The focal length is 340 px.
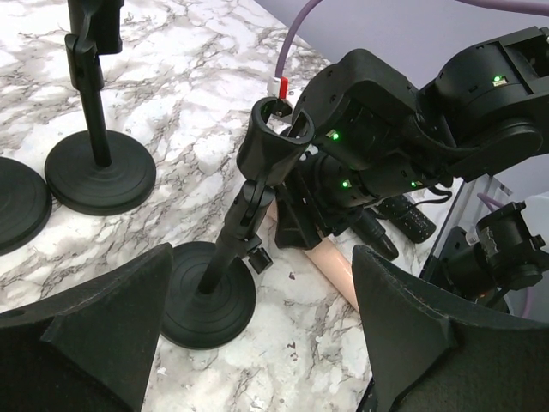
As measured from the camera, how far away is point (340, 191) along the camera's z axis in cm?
30.9

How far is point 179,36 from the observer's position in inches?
22.32

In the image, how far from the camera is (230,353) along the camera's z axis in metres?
0.333

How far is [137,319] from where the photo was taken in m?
0.112

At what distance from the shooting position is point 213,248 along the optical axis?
37.0 centimetres

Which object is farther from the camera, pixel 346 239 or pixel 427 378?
pixel 346 239

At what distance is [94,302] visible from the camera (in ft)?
0.282

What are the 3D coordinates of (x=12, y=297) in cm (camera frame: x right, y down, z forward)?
(-23.2, 7.6, 29.1)

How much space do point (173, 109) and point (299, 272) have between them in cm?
28.7

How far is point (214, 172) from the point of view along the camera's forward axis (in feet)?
1.453

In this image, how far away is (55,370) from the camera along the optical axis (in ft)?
0.233

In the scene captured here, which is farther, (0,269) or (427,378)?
(0,269)

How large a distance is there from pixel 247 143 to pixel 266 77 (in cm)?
43.3

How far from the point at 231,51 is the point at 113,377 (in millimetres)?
601

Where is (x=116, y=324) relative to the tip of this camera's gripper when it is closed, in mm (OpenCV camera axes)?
(-40, 14, -52)

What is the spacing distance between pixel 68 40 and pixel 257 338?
31.0 centimetres

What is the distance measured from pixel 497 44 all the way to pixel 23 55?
527 mm

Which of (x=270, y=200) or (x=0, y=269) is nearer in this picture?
(x=270, y=200)

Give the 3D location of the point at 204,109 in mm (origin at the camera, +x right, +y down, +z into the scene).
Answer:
(-108, -149, 497)

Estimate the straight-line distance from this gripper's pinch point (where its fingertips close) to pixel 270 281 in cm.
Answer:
24.9

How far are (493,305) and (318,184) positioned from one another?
1.112 ft

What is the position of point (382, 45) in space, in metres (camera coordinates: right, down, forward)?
(0.206, -0.322, 0.655)

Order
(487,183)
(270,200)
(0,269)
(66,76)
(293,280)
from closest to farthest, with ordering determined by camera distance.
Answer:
(270,200)
(0,269)
(293,280)
(66,76)
(487,183)

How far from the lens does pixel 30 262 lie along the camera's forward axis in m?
0.310

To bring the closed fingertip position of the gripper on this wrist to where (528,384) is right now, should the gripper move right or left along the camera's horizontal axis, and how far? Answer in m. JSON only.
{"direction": "right", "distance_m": 0.045}

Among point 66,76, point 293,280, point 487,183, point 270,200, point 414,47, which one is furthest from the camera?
point 487,183

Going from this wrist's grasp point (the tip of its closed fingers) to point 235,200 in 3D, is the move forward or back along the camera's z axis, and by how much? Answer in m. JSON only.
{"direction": "forward", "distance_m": 0.062}
